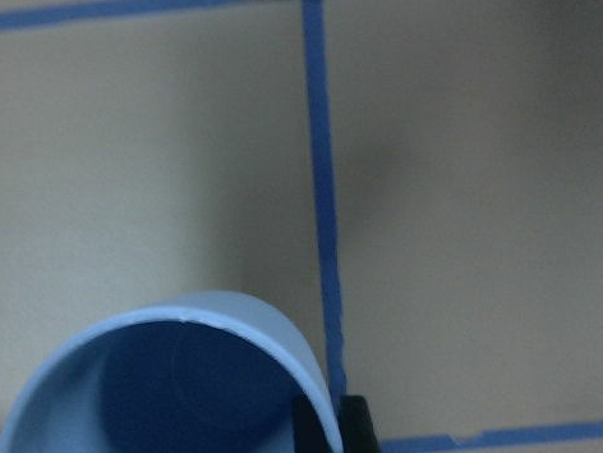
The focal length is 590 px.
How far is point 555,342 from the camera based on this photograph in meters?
0.300

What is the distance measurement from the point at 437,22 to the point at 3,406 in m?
0.291

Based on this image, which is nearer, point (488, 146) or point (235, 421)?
point (235, 421)

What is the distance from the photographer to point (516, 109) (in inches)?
11.29

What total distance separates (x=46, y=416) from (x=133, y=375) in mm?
55

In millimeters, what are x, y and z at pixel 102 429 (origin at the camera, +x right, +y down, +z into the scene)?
(-63, 65, 188)

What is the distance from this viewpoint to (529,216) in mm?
293

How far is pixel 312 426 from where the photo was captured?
0.141 m

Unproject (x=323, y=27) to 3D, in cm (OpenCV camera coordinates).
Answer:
(1.1, -9.5, 28.2)

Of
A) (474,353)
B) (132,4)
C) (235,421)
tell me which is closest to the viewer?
(235,421)

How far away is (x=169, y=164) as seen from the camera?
289 mm

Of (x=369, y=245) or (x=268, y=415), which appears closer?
(x=268, y=415)

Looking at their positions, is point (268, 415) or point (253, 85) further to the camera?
point (253, 85)

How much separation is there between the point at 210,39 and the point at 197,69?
16mm

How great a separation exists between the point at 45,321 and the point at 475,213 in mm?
222

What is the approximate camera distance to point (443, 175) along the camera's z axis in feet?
0.953

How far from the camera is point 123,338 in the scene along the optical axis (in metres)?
0.203

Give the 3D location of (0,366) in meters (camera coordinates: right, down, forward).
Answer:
(-0.155, 0.072, 0.301)

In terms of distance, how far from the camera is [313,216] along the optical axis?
0.960ft

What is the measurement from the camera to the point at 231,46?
0.283 meters

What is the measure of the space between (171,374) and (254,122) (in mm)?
124

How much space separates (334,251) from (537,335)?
110mm

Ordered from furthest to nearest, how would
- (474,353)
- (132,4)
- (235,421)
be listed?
(474,353)
(132,4)
(235,421)
